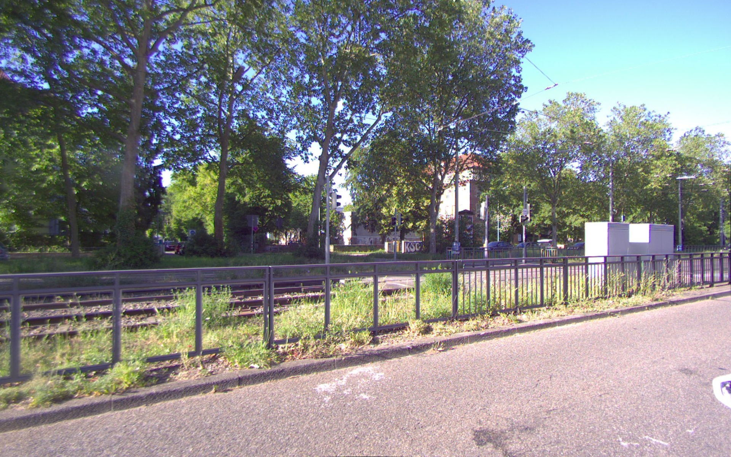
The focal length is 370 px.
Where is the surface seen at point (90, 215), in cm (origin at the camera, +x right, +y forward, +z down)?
(-2297, 3095, -125)

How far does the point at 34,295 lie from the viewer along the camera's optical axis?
8769mm

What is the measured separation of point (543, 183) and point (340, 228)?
41.3m

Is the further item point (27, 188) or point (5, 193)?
point (27, 188)

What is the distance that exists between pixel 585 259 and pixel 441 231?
77.8 feet

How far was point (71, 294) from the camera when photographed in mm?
8695

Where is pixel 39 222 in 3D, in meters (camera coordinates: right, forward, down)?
(-27.32, 31.15, -0.66)

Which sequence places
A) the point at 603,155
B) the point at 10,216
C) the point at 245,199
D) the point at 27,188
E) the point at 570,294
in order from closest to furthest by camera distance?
1. the point at 570,294
2. the point at 10,216
3. the point at 27,188
4. the point at 245,199
5. the point at 603,155

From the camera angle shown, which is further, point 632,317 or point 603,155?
point 603,155

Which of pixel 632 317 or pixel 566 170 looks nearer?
pixel 632 317

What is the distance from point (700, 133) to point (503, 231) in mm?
31553

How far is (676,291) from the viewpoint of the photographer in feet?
29.2

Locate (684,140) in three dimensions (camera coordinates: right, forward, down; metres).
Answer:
(48.51, 57.54, -13.33)

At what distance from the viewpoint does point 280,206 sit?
43280mm

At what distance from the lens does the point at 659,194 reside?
51.6 m

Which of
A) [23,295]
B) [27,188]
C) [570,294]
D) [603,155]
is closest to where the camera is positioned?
[570,294]

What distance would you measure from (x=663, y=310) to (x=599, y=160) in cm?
5036

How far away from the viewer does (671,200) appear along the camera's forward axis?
56.0 metres

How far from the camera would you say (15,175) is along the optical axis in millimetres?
27094

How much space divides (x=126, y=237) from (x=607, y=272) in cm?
1895

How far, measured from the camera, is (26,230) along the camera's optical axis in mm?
29195

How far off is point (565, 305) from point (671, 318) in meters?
1.83

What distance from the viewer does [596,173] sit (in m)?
47.3
